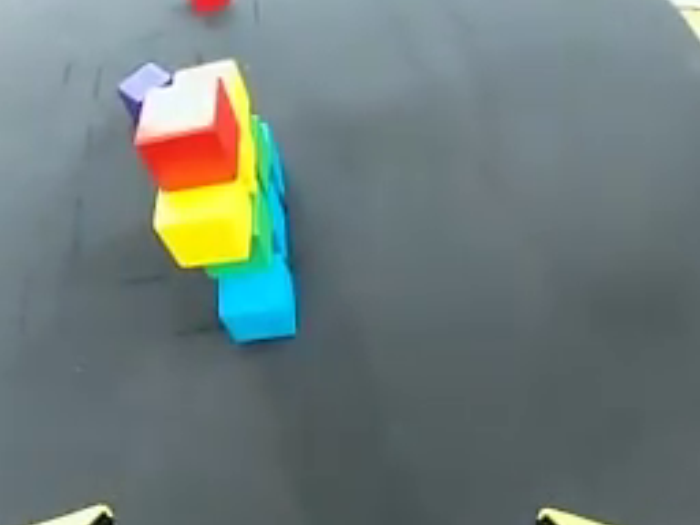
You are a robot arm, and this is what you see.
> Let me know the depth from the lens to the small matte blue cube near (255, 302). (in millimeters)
It's roughly 256 mm from the lens.
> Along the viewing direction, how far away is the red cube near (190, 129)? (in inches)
It's roughly 7 in from the lens.
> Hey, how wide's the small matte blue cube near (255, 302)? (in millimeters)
Somewhere near 35 mm.
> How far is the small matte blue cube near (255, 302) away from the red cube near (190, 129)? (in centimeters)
My estimate is 9 cm.
